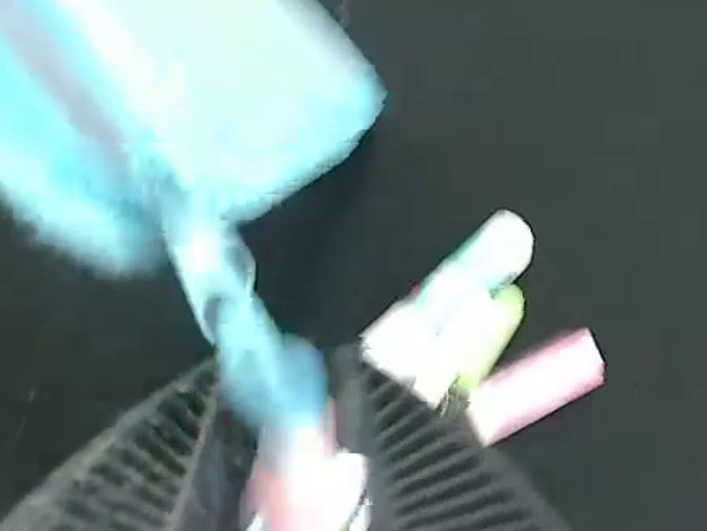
Prompt: Point (x=560, y=465) — depth?
Response: about 0.299 meters

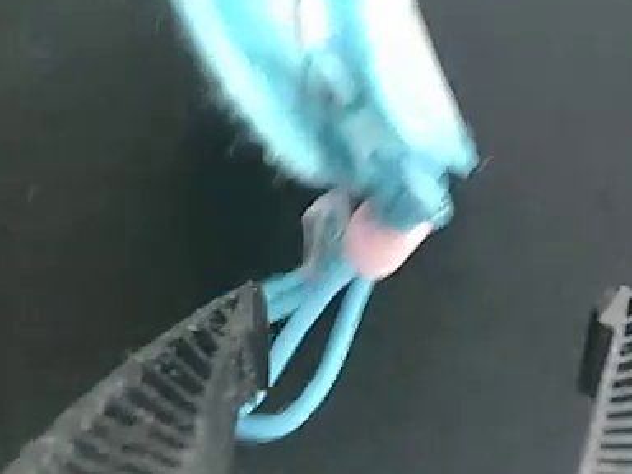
Prompt: Point (x=537, y=341) — depth?
Response: about 0.299 meters

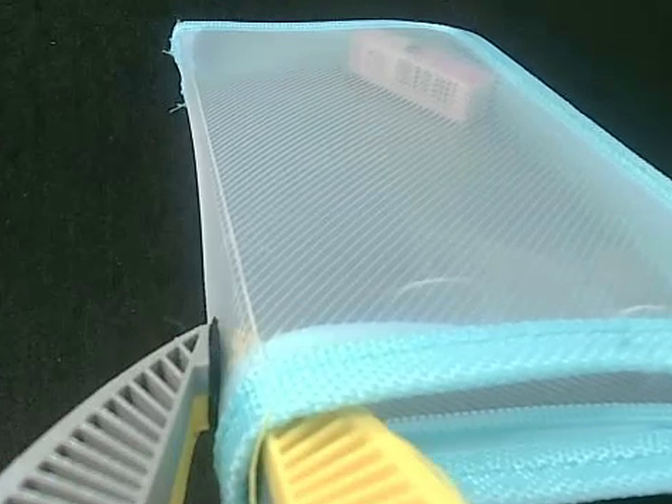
Prompt: The small pink-and-white block located at (x=418, y=68) — depth?
Response: about 0.250 meters

